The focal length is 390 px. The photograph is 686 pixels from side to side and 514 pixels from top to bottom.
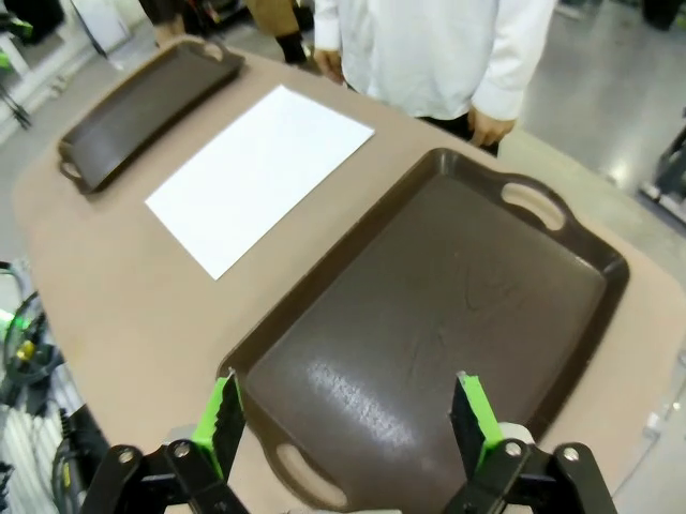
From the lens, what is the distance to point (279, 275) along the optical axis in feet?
1.447

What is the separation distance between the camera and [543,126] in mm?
1592

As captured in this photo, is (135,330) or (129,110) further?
(129,110)

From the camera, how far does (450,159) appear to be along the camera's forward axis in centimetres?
45.2

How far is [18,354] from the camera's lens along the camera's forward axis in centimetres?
57.6

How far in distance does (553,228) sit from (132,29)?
4309mm

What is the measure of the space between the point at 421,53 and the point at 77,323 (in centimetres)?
68.0

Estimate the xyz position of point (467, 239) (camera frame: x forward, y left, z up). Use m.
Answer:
(0.417, -0.136, 0.030)

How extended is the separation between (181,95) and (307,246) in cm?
45.9

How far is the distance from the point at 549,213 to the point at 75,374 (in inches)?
25.37

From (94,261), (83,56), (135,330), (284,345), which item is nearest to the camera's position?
(284,345)

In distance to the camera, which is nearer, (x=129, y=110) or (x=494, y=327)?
(x=494, y=327)

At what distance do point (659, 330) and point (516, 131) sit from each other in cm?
151.0

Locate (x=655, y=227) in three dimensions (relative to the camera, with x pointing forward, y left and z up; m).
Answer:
(1.268, -1.323, 0.164)

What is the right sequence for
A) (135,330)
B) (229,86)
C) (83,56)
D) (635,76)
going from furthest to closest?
(83,56)
(635,76)
(229,86)
(135,330)

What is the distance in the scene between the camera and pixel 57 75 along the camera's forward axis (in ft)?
9.222

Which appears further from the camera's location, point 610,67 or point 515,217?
point 610,67

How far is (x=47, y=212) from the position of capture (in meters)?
0.591

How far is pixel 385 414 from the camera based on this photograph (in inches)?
13.63

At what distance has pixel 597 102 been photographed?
1.638 meters

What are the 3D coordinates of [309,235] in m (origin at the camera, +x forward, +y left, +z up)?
(0.460, 0.043, 0.037)

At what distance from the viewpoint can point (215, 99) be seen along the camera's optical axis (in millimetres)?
631

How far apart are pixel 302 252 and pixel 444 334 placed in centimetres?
18.8
